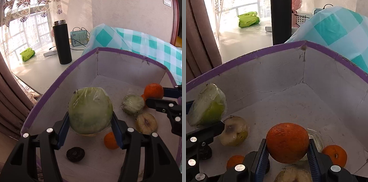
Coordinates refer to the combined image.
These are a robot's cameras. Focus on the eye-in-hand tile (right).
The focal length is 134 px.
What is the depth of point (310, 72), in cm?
29.2
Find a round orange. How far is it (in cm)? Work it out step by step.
Location: (288, 142)
Opposite edges: (265, 143), (309, 143)
Apparent size = 309 - 265 = 44 px
True size ≈ 3.6 cm
Distance = focal length · true size / apparent size = 134 · 3.6 / 44 = 11.0 cm
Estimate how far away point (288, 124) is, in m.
0.115
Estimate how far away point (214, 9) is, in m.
0.497
